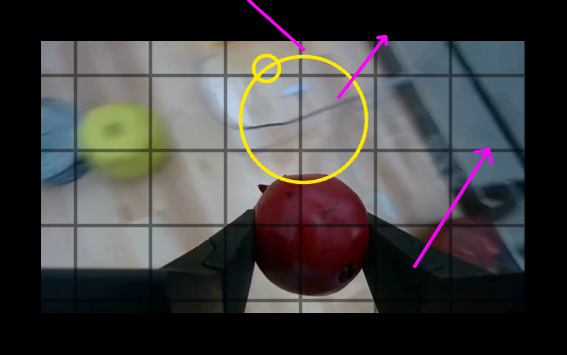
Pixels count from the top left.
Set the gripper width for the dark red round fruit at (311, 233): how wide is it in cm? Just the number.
4.1
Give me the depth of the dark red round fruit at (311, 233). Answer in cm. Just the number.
7.8
